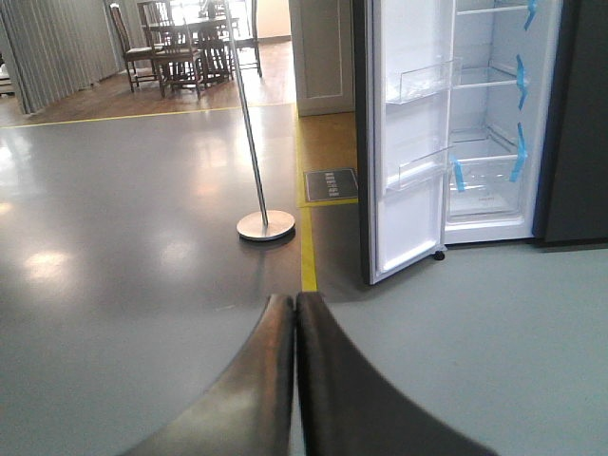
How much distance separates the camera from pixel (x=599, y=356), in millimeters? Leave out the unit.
1275
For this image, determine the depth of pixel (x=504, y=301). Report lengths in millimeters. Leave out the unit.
1523
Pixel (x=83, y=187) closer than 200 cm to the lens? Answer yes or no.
No
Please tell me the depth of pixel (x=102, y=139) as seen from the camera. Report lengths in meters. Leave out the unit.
4.021
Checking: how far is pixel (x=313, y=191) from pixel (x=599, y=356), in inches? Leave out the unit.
60.1
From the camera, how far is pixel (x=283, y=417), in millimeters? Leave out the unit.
69
